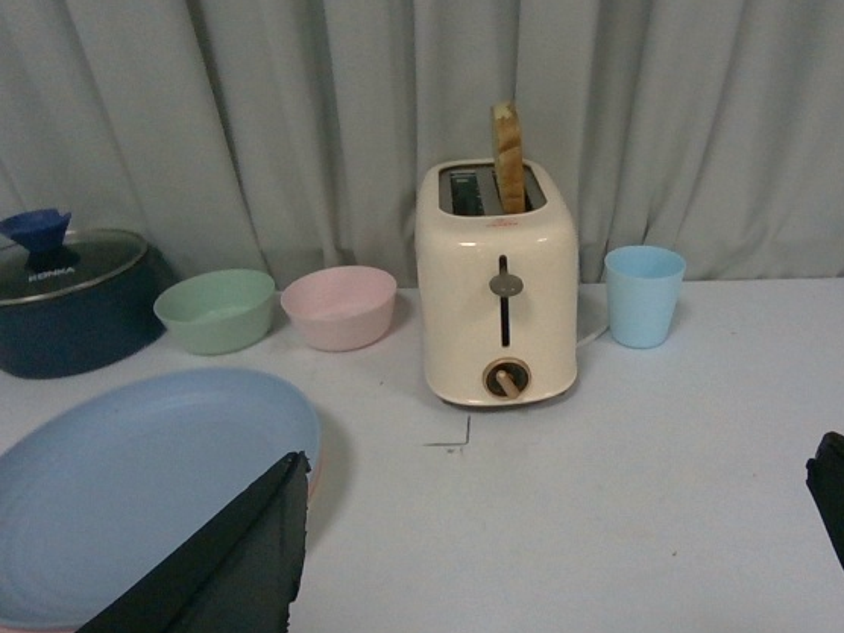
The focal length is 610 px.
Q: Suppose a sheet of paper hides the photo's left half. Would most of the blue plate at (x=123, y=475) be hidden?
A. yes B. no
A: A
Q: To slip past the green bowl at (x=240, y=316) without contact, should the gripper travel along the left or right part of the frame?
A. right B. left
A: A
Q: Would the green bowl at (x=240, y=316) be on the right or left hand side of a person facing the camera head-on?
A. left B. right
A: B
